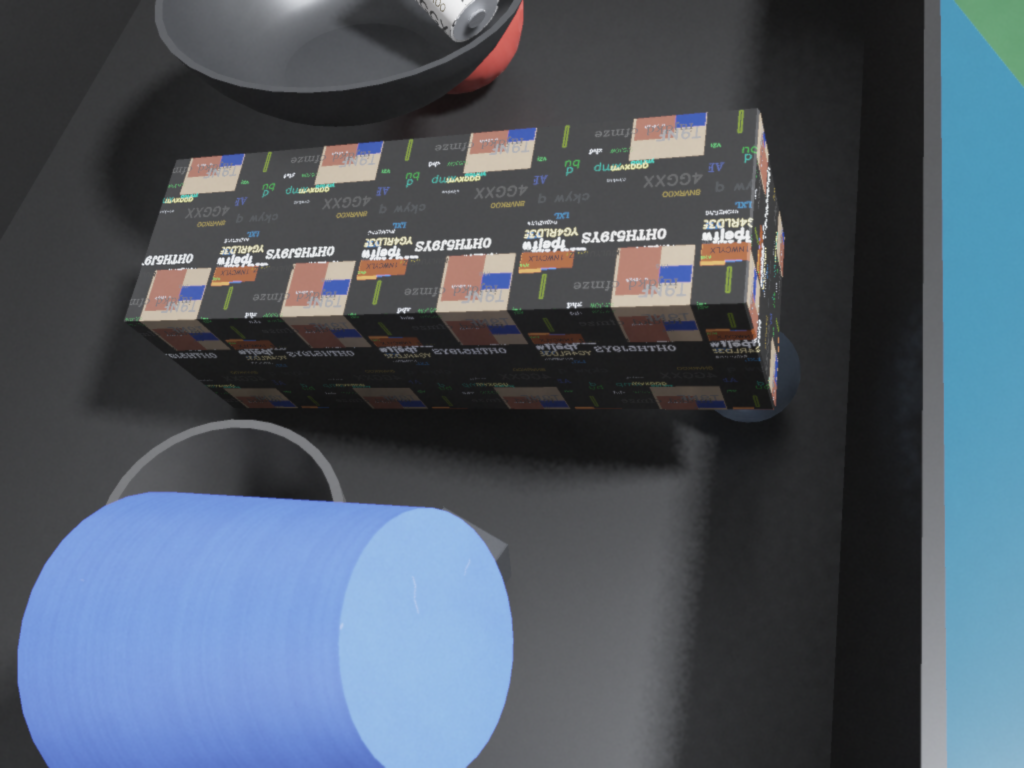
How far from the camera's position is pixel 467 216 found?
1.211 feet

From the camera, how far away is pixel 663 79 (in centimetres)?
55.8

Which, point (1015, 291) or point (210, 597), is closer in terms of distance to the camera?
point (210, 597)

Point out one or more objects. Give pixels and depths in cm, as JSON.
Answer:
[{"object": "cup", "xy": [265, 637], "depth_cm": 22.2}, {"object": "bowl", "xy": [325, 54], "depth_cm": 48.4}]

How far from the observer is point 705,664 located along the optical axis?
1.289 feet

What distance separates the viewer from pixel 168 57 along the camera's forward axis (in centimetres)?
58.5

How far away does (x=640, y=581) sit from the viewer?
41.1cm

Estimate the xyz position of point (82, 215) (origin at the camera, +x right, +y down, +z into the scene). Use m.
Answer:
(-0.204, -0.080, 0.525)

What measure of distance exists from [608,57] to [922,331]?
0.295 m

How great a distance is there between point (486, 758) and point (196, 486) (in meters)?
0.136

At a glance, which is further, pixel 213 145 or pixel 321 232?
pixel 213 145

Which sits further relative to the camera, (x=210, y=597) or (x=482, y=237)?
(x=482, y=237)

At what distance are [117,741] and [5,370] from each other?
0.924 feet

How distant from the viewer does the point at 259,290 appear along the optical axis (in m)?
0.384

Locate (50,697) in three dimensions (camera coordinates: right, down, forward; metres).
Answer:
(-0.104, 0.071, 0.250)

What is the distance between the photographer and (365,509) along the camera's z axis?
241 millimetres

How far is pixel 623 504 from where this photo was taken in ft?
1.407

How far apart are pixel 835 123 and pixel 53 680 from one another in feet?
1.417
